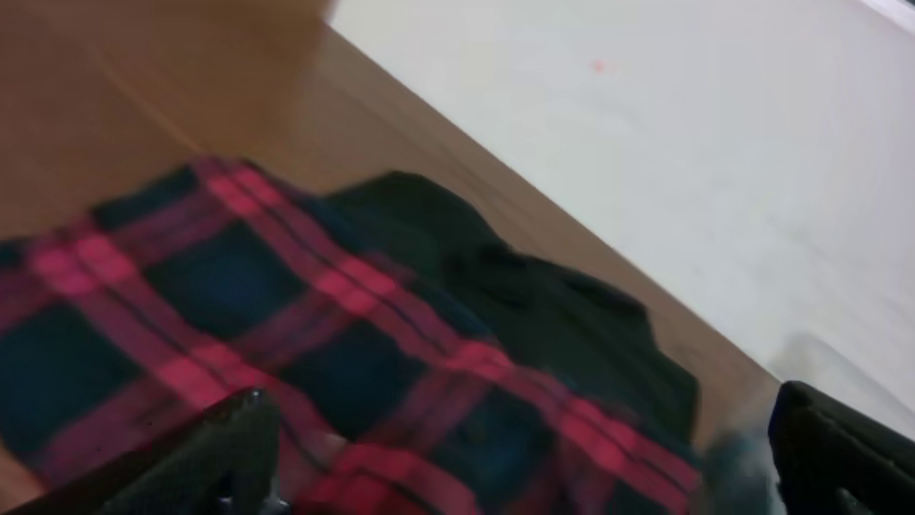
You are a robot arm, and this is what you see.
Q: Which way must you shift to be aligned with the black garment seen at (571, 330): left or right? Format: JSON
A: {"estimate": "right"}
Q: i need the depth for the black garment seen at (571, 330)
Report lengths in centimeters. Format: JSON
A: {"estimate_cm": 38}
